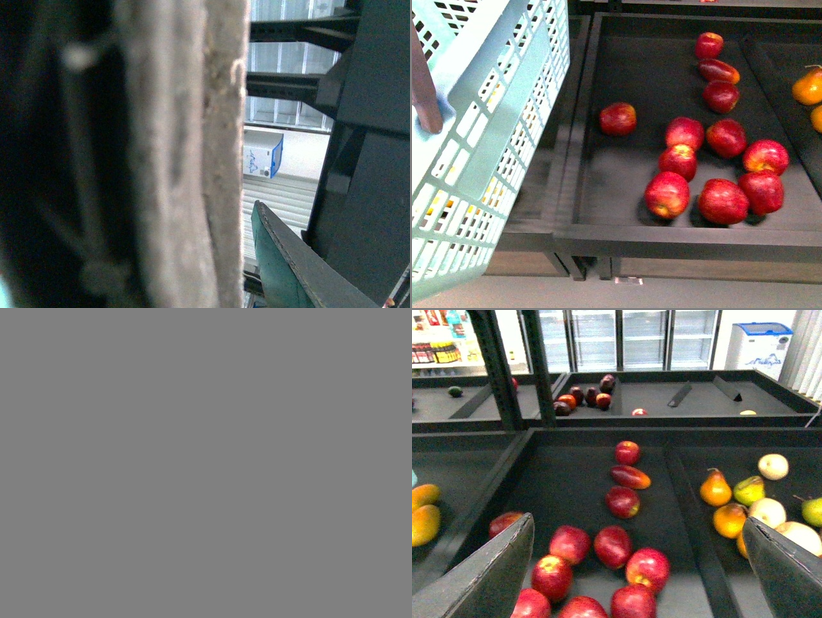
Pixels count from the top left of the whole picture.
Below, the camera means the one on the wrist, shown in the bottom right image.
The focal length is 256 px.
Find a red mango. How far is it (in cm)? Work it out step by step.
Location: (630, 476)
Edges: (610, 471), (651, 483)
Size in the image = sqrt((651 - 610)**2 + (483 - 471)**2) = 43 px
True size ~ 12.9 cm
Depth = focal length * true size / size in the image = 256 * 12.9 / 43 = 76.8 cm
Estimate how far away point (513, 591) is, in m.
0.084
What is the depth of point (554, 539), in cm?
53.9
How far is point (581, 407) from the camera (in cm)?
130.7
